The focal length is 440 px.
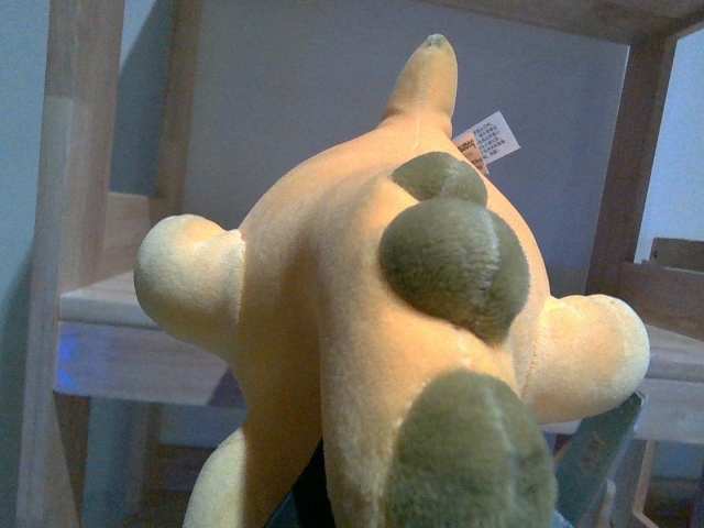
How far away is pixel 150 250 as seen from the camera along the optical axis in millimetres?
148

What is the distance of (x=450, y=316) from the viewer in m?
0.062

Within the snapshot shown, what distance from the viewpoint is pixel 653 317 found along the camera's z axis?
531mm

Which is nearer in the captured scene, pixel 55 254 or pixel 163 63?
pixel 55 254

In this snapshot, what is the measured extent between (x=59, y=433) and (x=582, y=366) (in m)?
0.347

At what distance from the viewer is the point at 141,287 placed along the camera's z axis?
0.146m

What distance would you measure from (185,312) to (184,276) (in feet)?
0.038

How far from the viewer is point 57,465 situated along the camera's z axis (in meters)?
0.318

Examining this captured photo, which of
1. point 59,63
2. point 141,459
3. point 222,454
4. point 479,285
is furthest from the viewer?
point 141,459

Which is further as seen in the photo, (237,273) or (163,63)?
(163,63)

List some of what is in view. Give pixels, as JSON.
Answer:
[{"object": "orange-yellow plush toy", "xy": [331, 331]}]

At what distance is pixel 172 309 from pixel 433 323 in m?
0.105

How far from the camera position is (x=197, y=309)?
13.8 cm

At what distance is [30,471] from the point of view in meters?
0.308

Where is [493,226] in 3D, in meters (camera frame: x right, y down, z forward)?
(0.021, -0.006, 0.064)

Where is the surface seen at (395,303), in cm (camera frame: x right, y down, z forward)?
(0.6, 0.5, 6.5)

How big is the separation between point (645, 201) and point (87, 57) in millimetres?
656

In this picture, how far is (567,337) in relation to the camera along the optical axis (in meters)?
0.138
